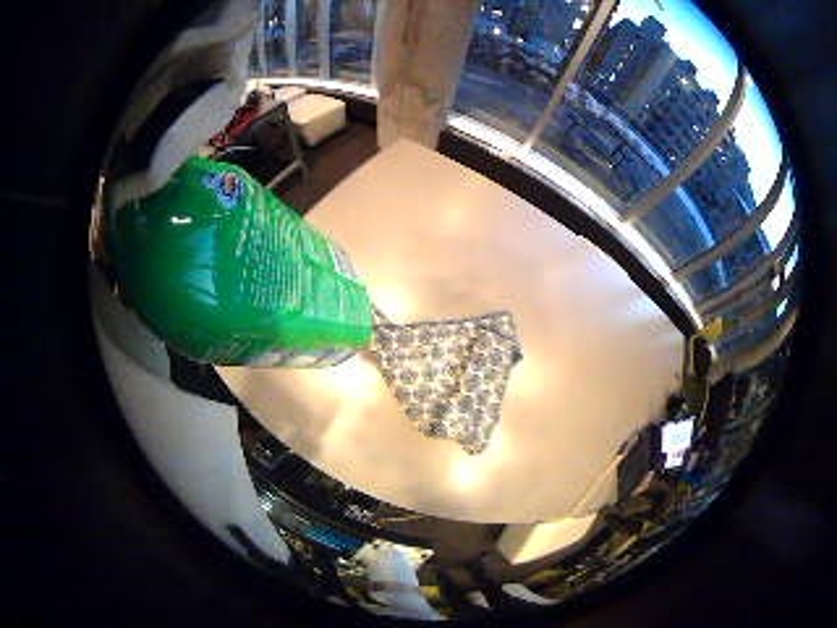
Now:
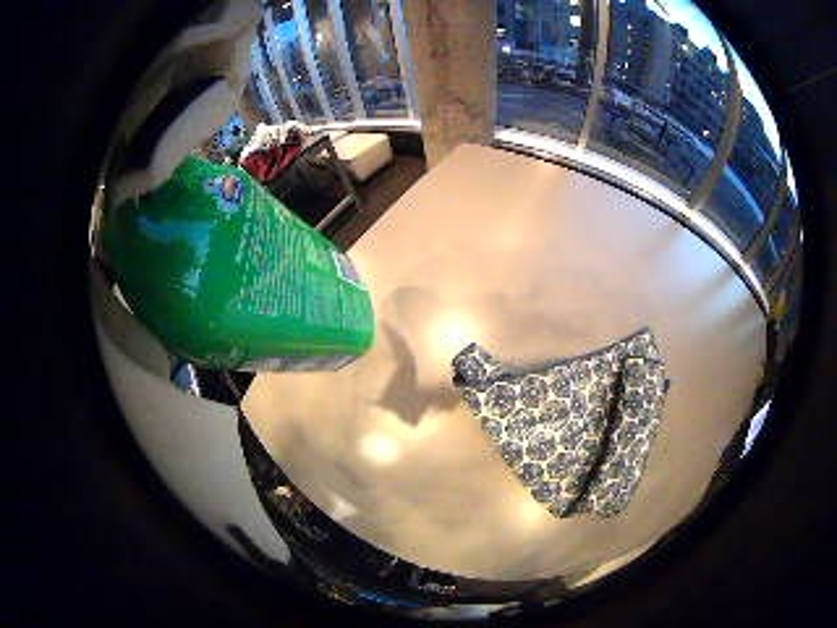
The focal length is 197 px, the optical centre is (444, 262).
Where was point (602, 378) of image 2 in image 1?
[460, 339]
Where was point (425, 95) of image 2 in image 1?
[387, 74]
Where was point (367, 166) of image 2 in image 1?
[319, 131]
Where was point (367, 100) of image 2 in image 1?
[334, 59]
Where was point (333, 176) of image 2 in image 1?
[284, 137]
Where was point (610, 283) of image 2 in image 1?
[483, 275]
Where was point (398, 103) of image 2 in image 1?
[364, 66]
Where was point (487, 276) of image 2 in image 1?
[390, 259]
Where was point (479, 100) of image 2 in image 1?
[439, 88]
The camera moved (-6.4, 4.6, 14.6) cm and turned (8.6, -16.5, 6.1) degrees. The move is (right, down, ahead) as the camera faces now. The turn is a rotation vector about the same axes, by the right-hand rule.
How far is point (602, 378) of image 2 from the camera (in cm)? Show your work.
Same point in image 1: (460, 339)
Lens distortion: too large to triangulate
Depth ≈ 20.9 cm
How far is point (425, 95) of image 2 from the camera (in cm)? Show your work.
Same point in image 1: (387, 74)
Lens distortion: too large to triangulate
Depth ≈ 102.0 cm
